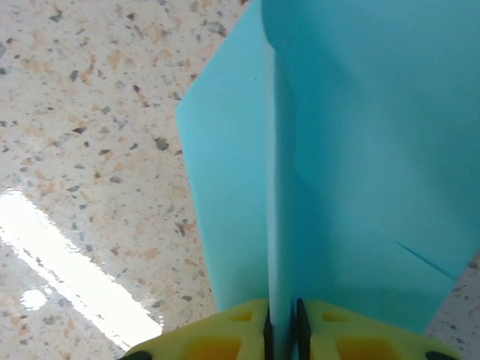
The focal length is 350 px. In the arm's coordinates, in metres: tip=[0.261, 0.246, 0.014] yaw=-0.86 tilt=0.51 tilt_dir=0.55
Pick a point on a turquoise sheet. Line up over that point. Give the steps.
Turquoise sheet: at (361, 141)
Spot straight below the gripper: (286, 316)
Gap right in the picture ≈ 0.022 m
Gap up in the picture ≈ 0.048 m
Picture right, in the arm's axes = (cos(yaw), sin(yaw)) = (cos(-0.86), sin(-0.86)) = (0.652, -0.758)
Picture up, in the arm's axes = (-sin(yaw), cos(yaw)) = (0.758, 0.652)
Move = gap right × picture right + gap up × picture up = 0.022 × (0.652, -0.758) + 0.048 × (0.758, 0.652) = (0.051, 0.015) m
New position = tip + move = (0.261, 0.246) + (0.051, 0.015) = (0.312, 0.261) m
Length of the move = √(0.051² + 0.015²) = 0.053 m
Lined up before moving (within 0.02 m)? 0.053 ≥ 0.02, so no
